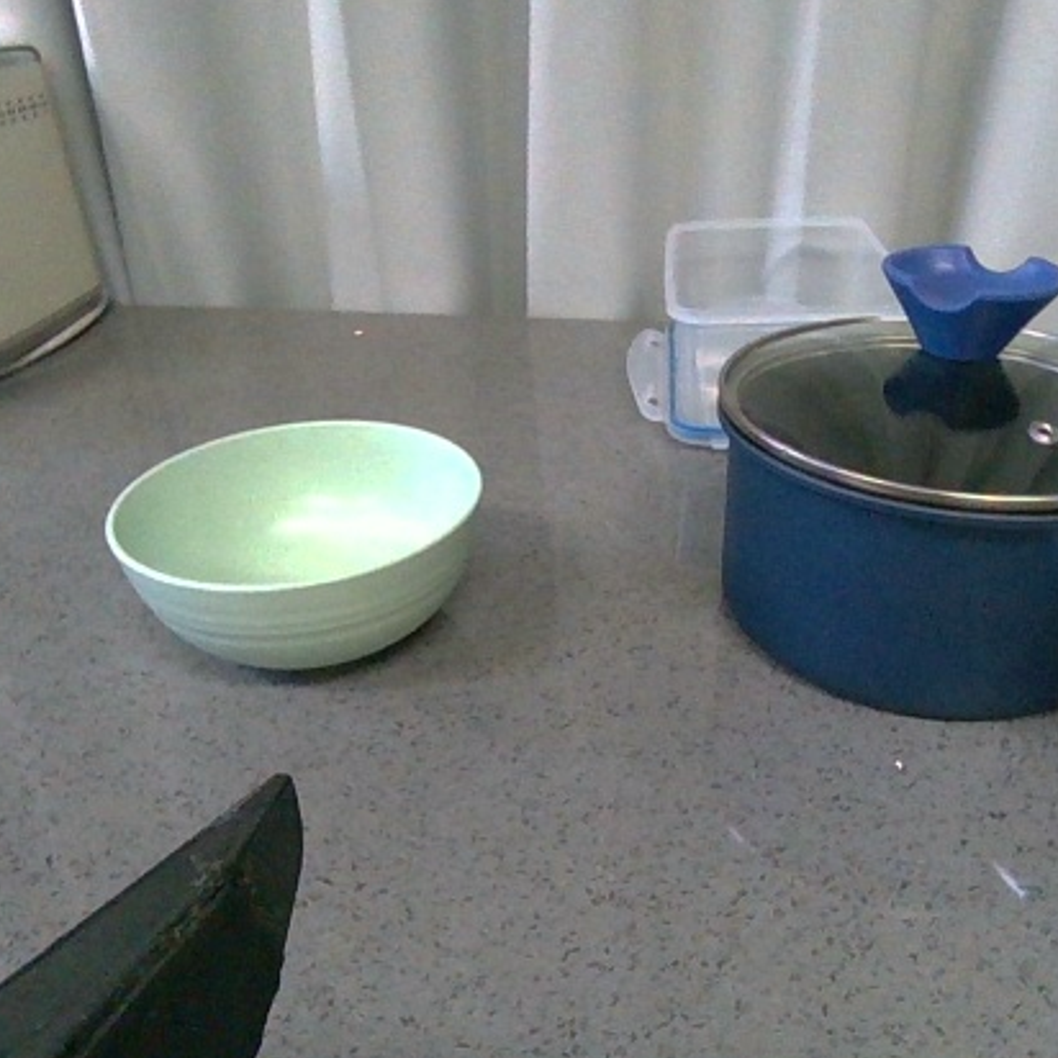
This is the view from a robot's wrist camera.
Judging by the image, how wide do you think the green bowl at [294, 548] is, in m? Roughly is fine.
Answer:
0.12
